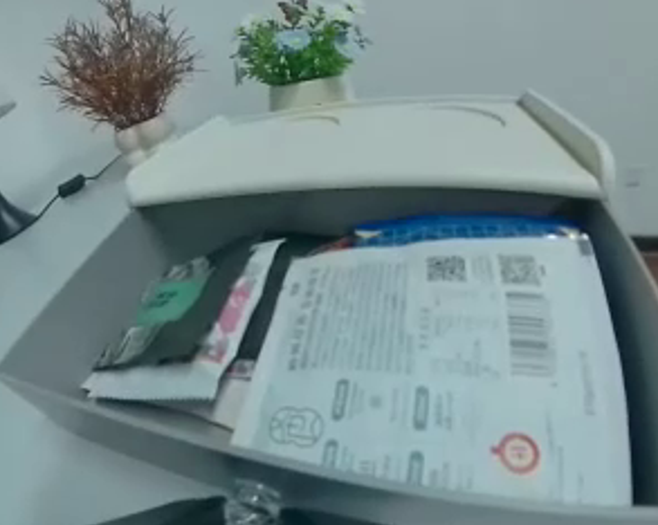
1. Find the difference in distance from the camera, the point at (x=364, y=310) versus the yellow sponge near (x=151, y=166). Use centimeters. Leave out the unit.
Yellow sponge not visible
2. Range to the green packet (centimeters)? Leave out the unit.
15.6
